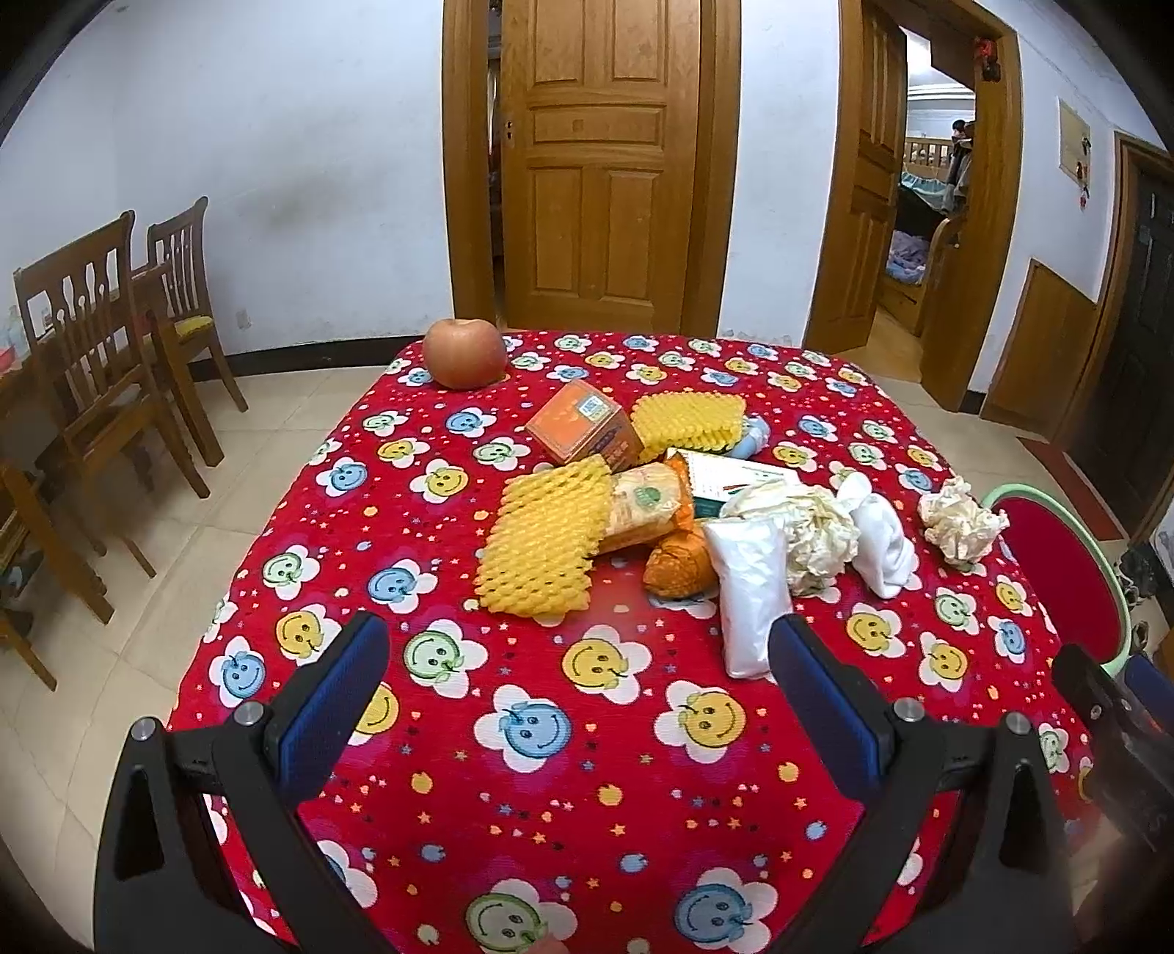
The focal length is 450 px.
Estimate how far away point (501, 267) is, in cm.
189.5
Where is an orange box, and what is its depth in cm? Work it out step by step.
Pixel: (583, 425)
Opposite edges: (561, 465), (621, 405)
Size in the image = sqrt((621 - 561)^2 + (465 - 405)^2) = 85 px
Real size: about 4.6 cm
Distance = focal length * real size / size in the image = 450 * 4.6 / 85 = 24.4 cm
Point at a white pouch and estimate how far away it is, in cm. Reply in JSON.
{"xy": [748, 598], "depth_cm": 17.1}
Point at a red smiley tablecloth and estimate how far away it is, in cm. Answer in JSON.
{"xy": [455, 770], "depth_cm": 14.7}
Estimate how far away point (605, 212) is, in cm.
153.3
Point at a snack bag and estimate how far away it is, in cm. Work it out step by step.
Pixel: (646, 506)
Opposite edges: (632, 469), (648, 543)
Size in the image = sqrt((648 - 632)^2 + (543 - 469)^2) = 76 px
Real size: about 3.9 cm
Distance = focal length * real size / size in the image = 450 * 3.9 / 76 = 23.1 cm
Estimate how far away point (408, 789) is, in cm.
13.8
